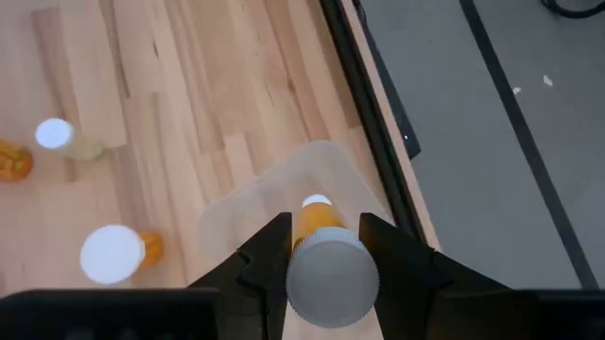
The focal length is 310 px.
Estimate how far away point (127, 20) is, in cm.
35.2
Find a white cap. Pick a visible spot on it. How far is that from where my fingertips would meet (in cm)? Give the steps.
Where the fingertips would meet: at (330, 225), depth ≈ 10.9 cm
White cap: at (333, 270), depth ≈ 8.4 cm
Forward = object depth - fingertip depth = 8.4 - 10.9 = -2.5 cm
Right of the fingertips ≈ -0.2 cm
Down from the fingertips ≈ 0.8 cm
Distance = √(forward² + right² + down²) = √((-2.5)² + (-0.2)² + 0.8²) = 2.6 cm
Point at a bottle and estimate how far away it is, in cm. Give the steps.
Location: (15, 156)
Opposite edges: (16, 144), (16, 180)
Size in the image = 180 - 144 = 36 px
Actual size ≈ 3.5 cm
Distance = focal length · actual size / size in the image = 310 · 3.5 / 36 = 30.1 cm
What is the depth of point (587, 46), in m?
1.40
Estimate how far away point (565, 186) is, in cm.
123.9
